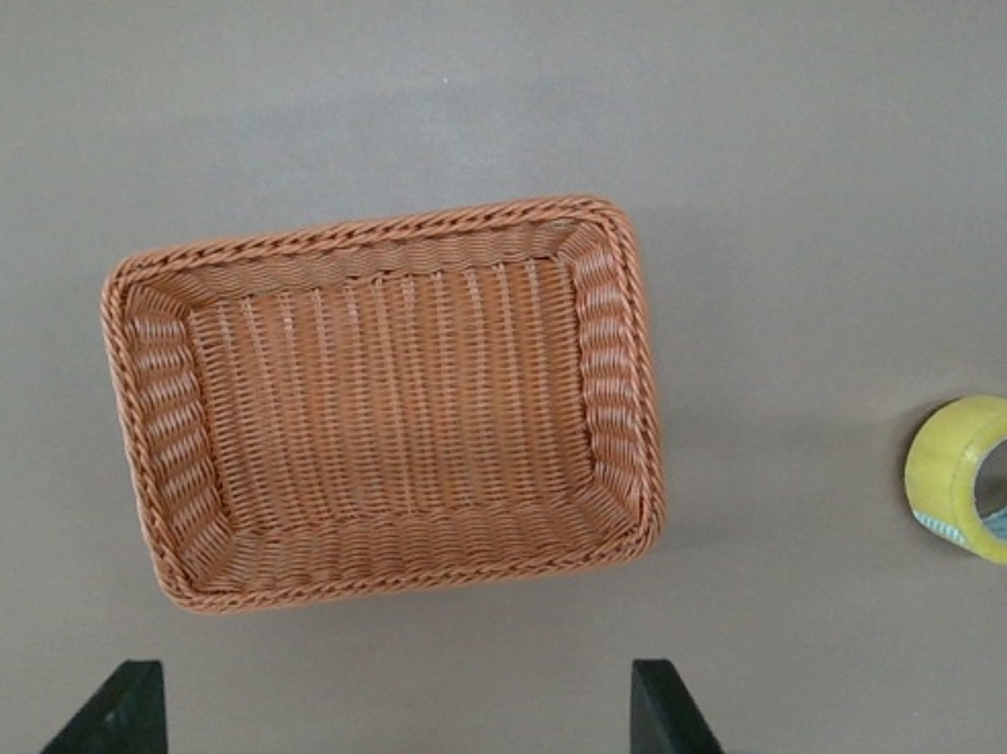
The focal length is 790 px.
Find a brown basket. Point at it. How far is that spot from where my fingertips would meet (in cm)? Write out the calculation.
Where the fingertips would meet: at (399, 678), depth ~ 16.4 cm
Brown basket: at (405, 401), depth ~ 56.1 cm
Forward = object depth - fingertip depth = 56.1 - 16.4 = 39.7 cm
Right of the fingertips ~ -2.1 cm
Down from the fingertips ~ -4.6 cm
Distance = sqrt(forward**2 + right**2 + down**2) = sqrt(39.7**2 + (-2.1)**2 + (-4.6)**2) = 40.0 cm
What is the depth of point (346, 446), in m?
0.57
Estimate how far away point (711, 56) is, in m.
0.53
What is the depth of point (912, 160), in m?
0.55
